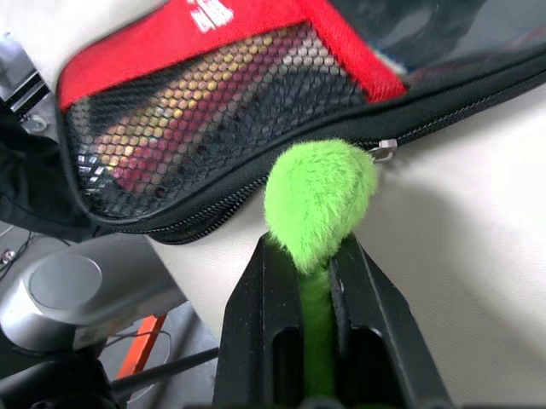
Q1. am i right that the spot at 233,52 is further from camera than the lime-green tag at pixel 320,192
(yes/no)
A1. Yes.

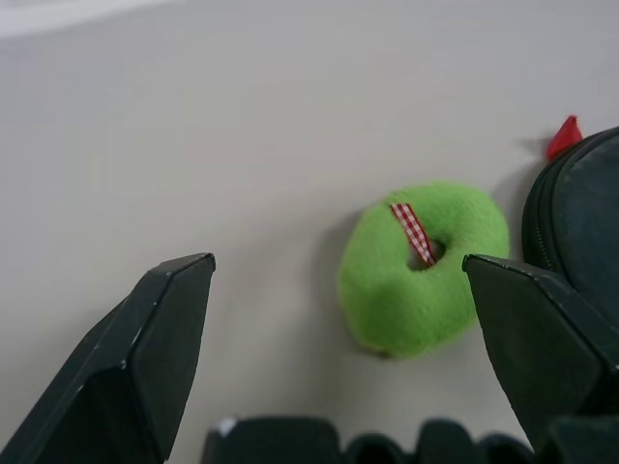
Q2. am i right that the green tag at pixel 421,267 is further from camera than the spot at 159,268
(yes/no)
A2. Yes.

